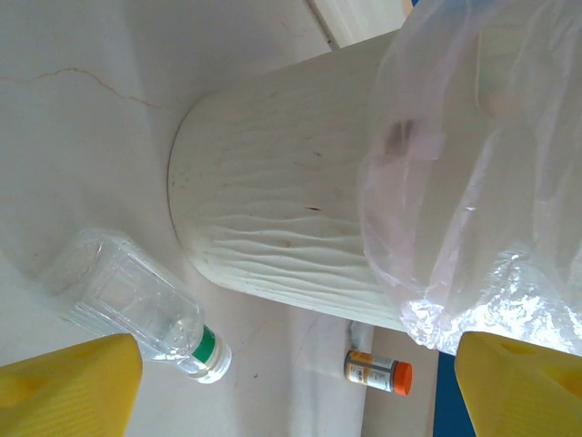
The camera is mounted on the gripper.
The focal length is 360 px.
Operator: Suppose the small orange-capped vial doesn't move. Would the thin liner have to travel farther from the camera or closer to the camera to reach it?
Robot: farther
Operator: Is the small orange-capped vial wider than what fits between fingers that open to 0.09 metres? (Y/N)
Robot: N
Operator: Relative to the thin liner, is the small orange-capped vial up or down in the image?
Robot: down
